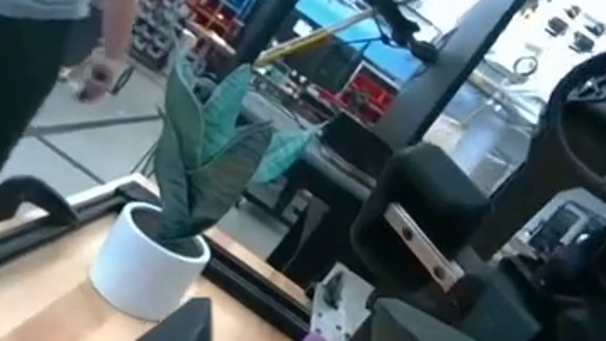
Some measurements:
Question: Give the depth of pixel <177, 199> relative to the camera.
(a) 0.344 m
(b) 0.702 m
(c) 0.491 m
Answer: (c) 0.491 m

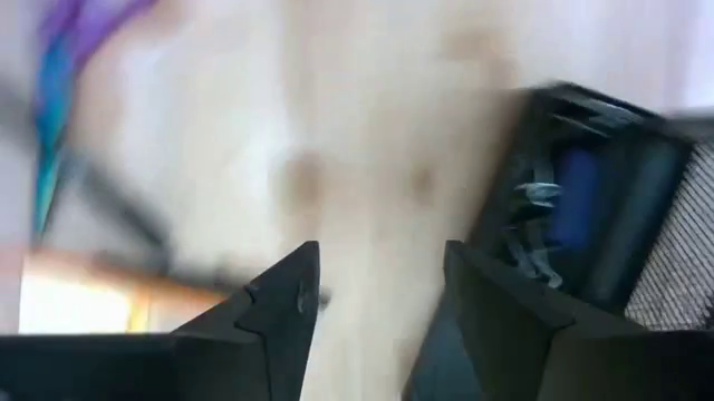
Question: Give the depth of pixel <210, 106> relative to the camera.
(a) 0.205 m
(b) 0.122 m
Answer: (a) 0.205 m

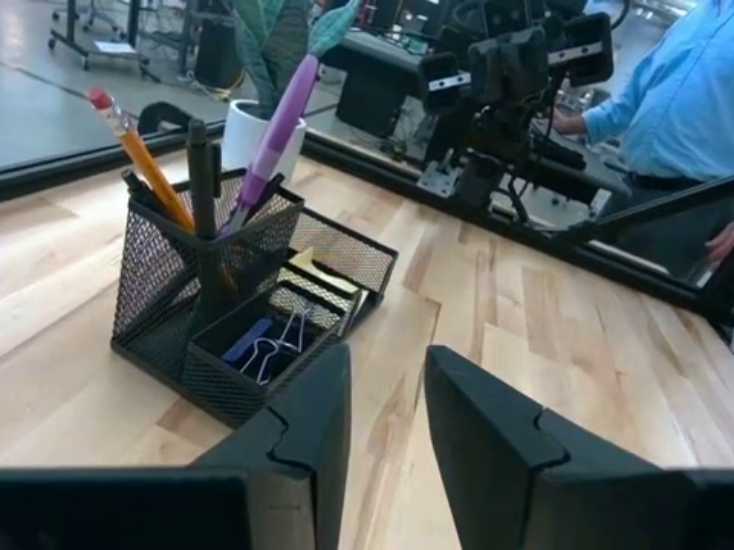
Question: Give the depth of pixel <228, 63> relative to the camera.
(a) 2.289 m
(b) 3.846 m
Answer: (b) 3.846 m

